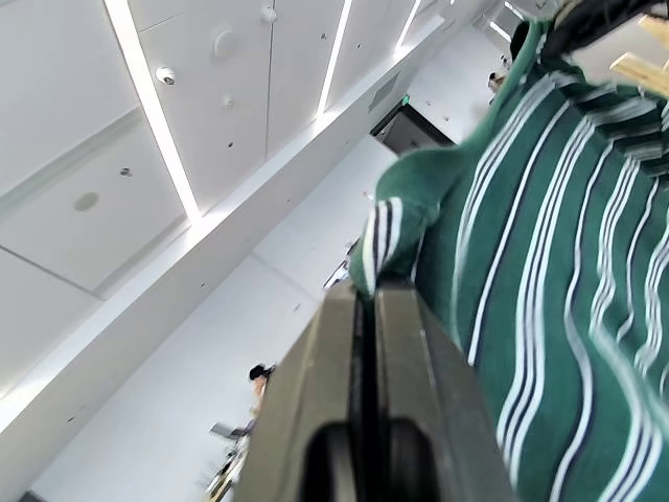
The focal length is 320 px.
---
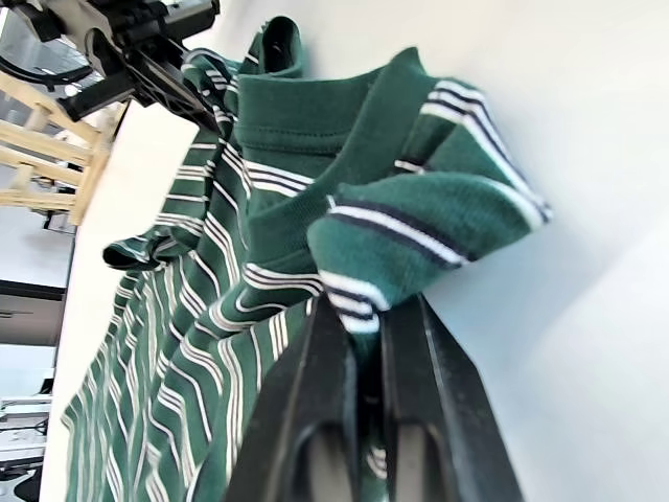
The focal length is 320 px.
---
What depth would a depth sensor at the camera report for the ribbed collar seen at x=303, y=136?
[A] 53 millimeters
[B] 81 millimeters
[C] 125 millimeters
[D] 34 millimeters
[C] 125 millimeters
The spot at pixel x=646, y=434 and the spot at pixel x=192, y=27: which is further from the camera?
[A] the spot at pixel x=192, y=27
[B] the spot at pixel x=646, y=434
[A] the spot at pixel x=192, y=27
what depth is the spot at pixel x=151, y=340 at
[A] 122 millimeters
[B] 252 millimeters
[B] 252 millimeters
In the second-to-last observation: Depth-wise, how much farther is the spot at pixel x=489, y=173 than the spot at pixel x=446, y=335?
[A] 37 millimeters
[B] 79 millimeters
[B] 79 millimeters
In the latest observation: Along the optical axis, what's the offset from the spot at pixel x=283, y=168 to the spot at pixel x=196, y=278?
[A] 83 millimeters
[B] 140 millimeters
[A] 83 millimeters
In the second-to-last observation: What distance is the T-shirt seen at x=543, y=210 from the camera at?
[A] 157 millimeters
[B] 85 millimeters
[A] 157 millimeters
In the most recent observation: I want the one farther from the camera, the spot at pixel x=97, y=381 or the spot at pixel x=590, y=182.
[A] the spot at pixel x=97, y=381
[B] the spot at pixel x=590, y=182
[A] the spot at pixel x=97, y=381
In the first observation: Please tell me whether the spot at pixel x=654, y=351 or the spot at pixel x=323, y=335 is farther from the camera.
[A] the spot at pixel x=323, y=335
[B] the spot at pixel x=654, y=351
[B] the spot at pixel x=654, y=351
